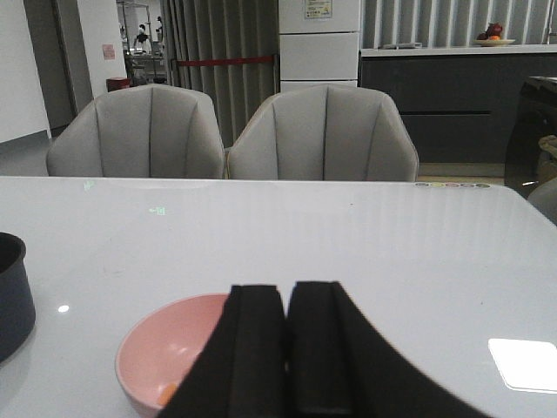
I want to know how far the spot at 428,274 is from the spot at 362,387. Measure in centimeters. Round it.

Measured in 3D, the distance from the spot at 428,274 to the spot at 362,387 is 49 centimeters.

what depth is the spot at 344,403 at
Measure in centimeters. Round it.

The spot at 344,403 appears at a camera distance of 8 centimeters.

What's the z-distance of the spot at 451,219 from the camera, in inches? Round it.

The spot at 451,219 has a depth from the camera of 27 inches.

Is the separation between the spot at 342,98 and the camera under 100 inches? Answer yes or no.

Yes

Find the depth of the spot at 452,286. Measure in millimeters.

The spot at 452,286 sits 500 millimeters from the camera.

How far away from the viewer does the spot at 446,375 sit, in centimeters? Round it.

Seen from the camera, the spot at 446,375 lies at a depth of 37 centimeters.

